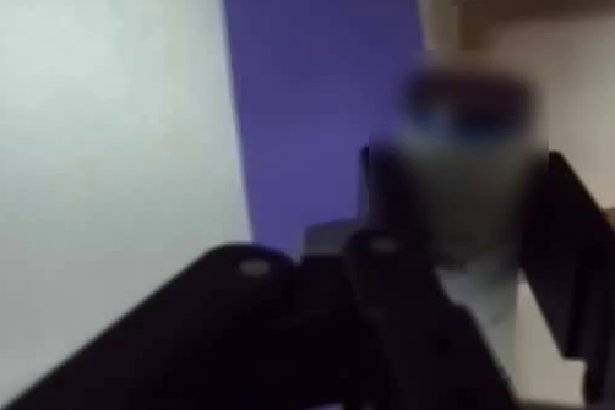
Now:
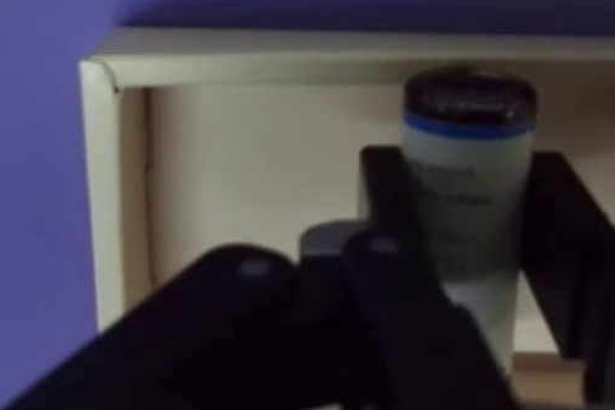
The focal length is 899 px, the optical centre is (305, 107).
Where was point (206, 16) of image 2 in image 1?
out of view
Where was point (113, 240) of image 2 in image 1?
hidden
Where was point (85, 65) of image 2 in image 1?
out of view
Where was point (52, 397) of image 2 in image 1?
on the gripper
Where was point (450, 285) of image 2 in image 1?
moved
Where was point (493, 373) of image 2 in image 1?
on the gripper
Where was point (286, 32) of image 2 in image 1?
out of view
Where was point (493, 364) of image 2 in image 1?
on the gripper
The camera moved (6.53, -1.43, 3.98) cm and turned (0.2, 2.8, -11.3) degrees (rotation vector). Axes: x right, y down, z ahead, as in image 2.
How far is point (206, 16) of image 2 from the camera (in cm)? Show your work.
Same point in image 1: out of view, so can't triangulate
Depth ≈ 19.8 cm
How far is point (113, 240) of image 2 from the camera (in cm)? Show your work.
Same point in image 1: hidden, so can't triangulate
Depth ≈ 18.5 cm
